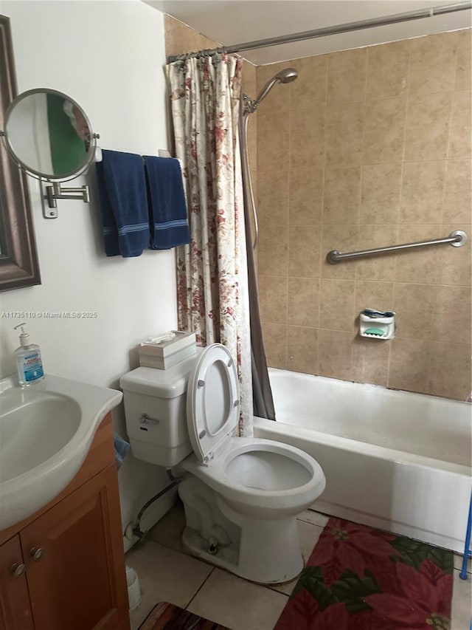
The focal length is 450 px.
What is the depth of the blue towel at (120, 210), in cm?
168.0
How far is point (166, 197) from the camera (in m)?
1.880
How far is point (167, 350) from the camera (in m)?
1.896
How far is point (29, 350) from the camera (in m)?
1.363
